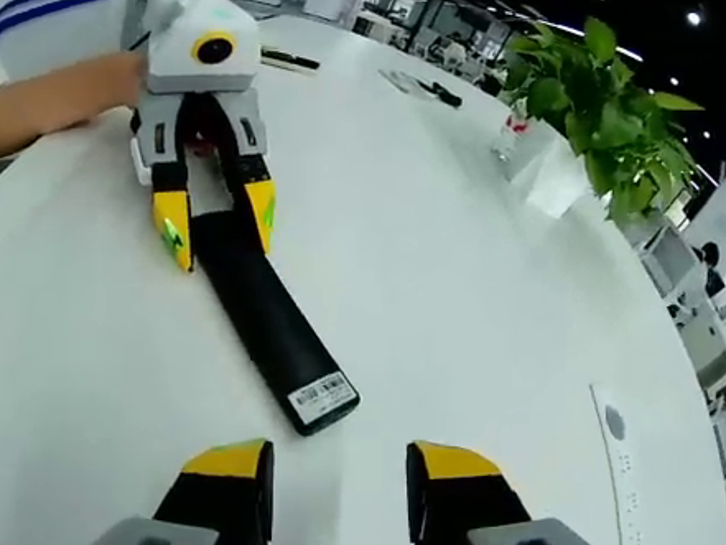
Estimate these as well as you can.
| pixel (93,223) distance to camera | 7.0 inches |
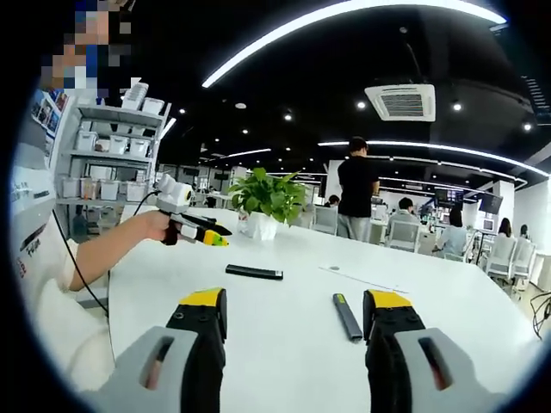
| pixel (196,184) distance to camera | 205.8 inches |
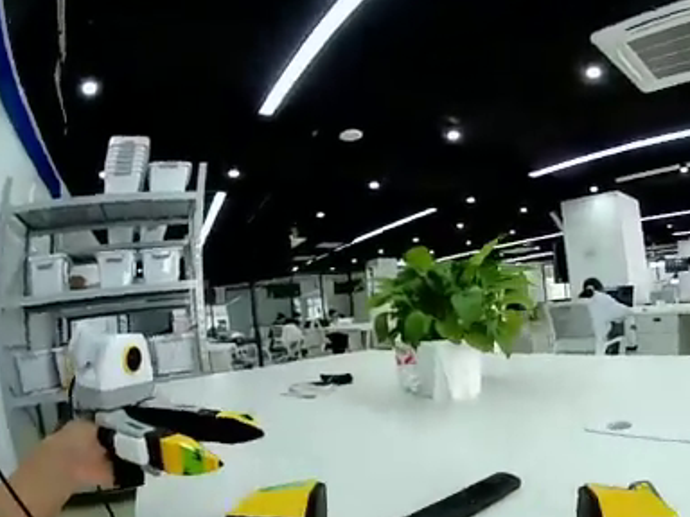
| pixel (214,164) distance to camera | 164.4 inches |
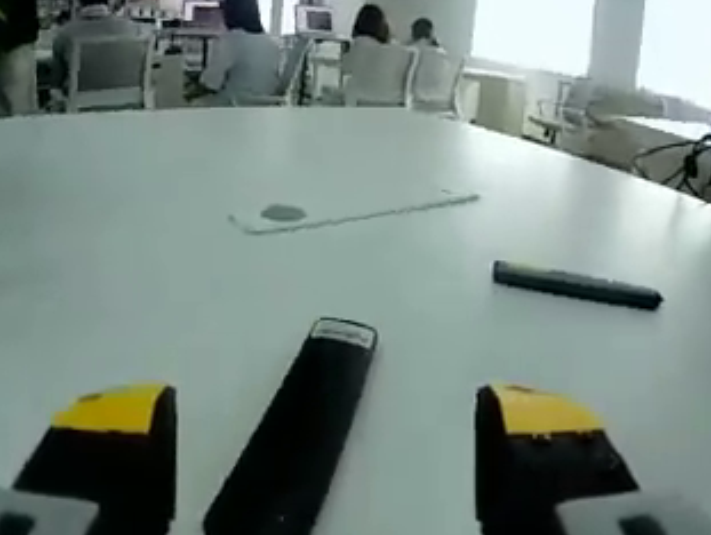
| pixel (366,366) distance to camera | 9.7 inches |
